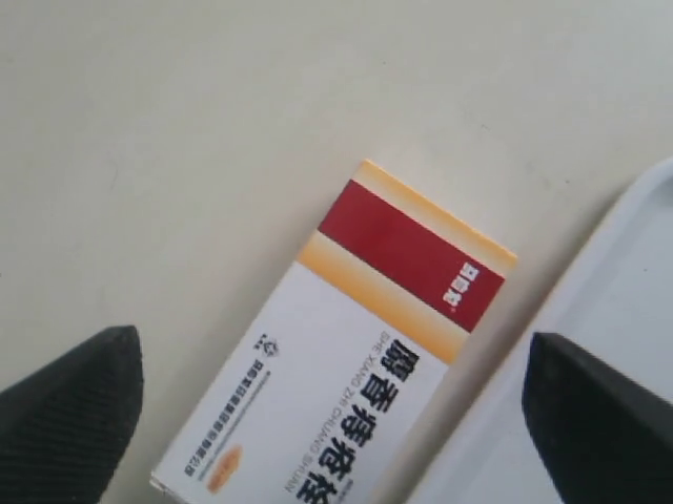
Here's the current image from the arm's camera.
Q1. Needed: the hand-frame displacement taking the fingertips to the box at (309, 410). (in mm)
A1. Estimate: 9 millimetres to the left, 37 millimetres down and 30 millimetres forward.

